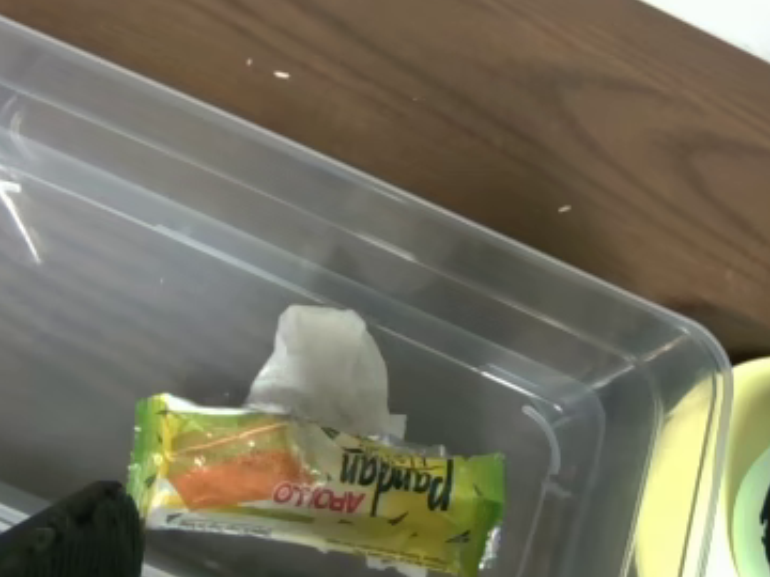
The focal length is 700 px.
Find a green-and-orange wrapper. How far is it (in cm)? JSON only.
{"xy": [240, 471], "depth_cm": 24.2}
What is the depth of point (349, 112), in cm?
36.0
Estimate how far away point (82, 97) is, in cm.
24.1
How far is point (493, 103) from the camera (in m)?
0.382
